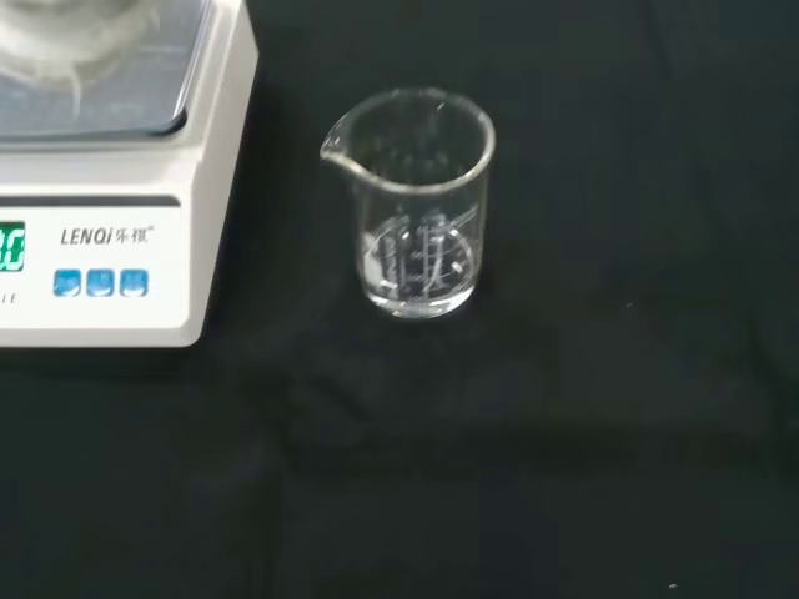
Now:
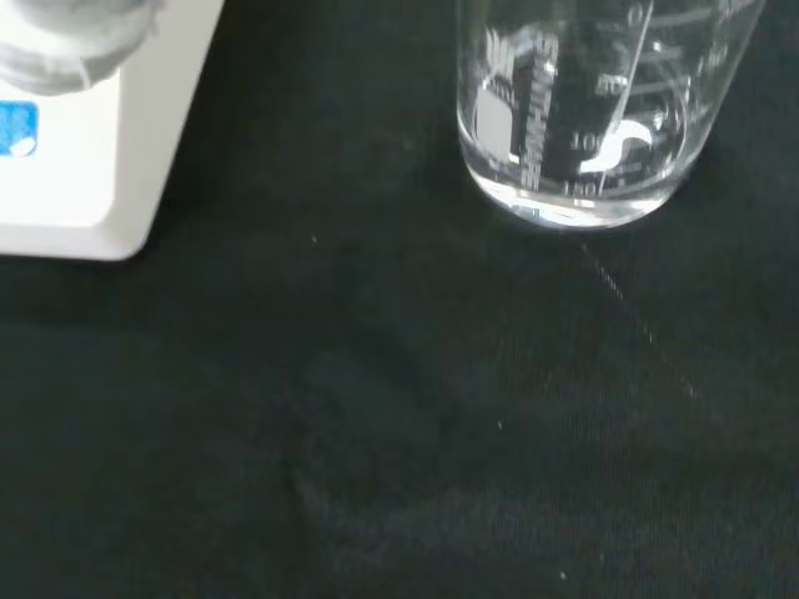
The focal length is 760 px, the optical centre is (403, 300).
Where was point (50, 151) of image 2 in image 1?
[155, 292]
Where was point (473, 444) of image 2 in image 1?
[371, 422]
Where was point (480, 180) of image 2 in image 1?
[370, 297]
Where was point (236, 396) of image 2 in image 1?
[253, 409]
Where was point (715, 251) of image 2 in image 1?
[487, 325]
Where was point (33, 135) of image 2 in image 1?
[144, 285]
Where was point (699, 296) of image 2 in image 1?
[478, 347]
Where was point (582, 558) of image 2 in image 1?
[422, 467]
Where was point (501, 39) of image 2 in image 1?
[371, 236]
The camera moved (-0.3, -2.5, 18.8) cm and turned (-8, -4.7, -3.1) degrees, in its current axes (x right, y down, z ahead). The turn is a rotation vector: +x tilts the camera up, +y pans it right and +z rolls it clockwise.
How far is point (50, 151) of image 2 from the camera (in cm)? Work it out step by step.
In image 1: (155, 292)
Lens distortion: small
With the camera's turn undone = (155, 292) rotated by (8, 4.7, 3.1) degrees = (223, 175)
Parallax in x = 223 − 50 = 173 px
Pixels from centre = 223 − 403 = -180 px
Depth = (focal length × move right − pixels from centre × move ahead) / parallax = (760 × (-0.3) − (-180) × 18.8) / 173 = (-228 − (-3384)) / 173 = 3156 / 173 = 18.2 cm
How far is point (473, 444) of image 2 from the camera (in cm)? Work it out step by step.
In image 1: (371, 422)
Lens distortion: small
With the camera's turn undone = (371, 422) rotated by (8, 4.7, 3.1) degrees = (430, 315)
Parallax in y = 315 − 444 = -129 px
Pixels from centre = 315 − 300 = 15 px
Depth = (focal length × move down − pixels from centre × move ahead) / parallax = (760 × (-2.5) − 15 × 18.8) / (-129) = (-1900 − 282) / (-129) = -2182 / (-129) = 16.9 cm
